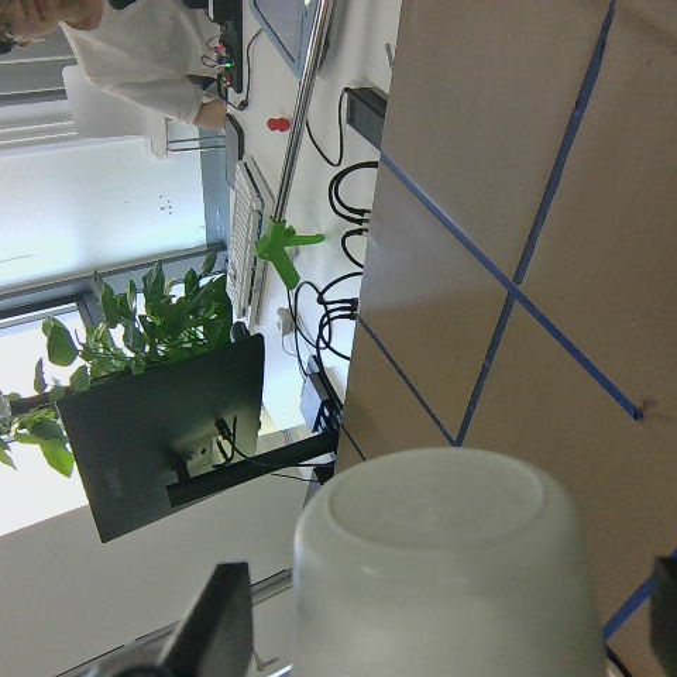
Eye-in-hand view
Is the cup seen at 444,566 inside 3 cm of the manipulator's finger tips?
no
